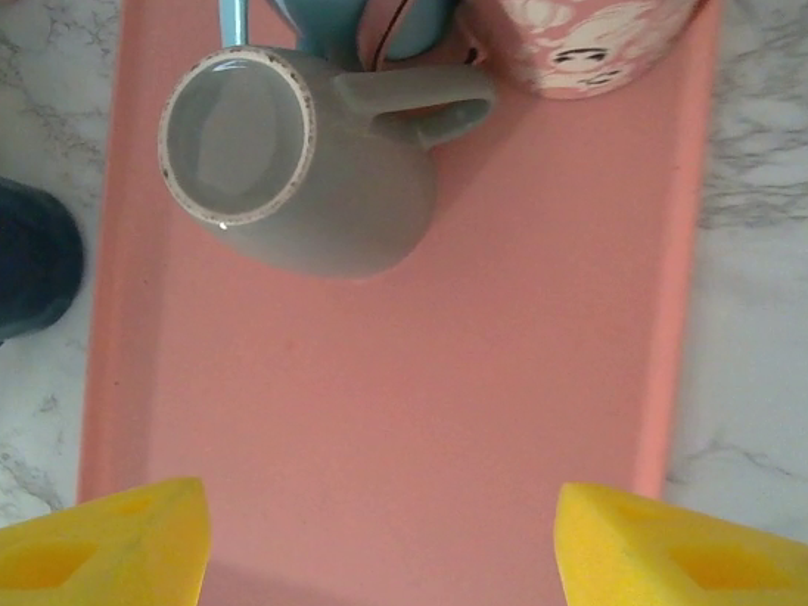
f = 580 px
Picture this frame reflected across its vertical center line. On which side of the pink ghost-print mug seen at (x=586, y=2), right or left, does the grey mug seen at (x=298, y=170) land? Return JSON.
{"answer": "right"}

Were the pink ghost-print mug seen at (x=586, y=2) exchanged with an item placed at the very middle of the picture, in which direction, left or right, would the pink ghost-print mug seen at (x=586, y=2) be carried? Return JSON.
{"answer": "left"}

